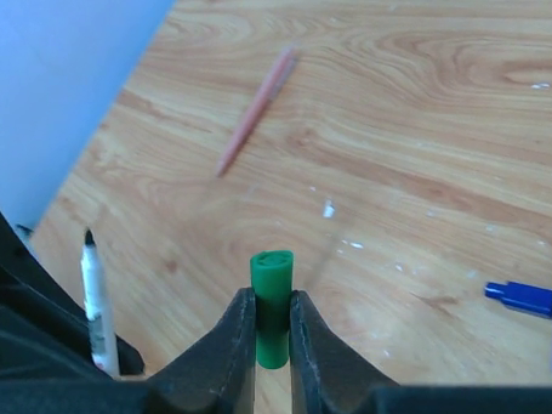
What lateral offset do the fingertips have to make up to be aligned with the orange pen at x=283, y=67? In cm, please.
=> right by 1.1 cm
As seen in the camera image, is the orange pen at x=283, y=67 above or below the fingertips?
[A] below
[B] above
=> [B]
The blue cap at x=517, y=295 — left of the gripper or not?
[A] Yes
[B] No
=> [B]
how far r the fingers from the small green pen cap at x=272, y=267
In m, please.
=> 0.020 m
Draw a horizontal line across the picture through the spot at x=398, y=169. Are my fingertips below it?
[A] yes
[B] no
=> [A]
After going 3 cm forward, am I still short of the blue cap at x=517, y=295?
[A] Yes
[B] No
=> [A]
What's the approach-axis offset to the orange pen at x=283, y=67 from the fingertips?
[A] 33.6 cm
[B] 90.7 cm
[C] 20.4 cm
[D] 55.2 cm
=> [A]
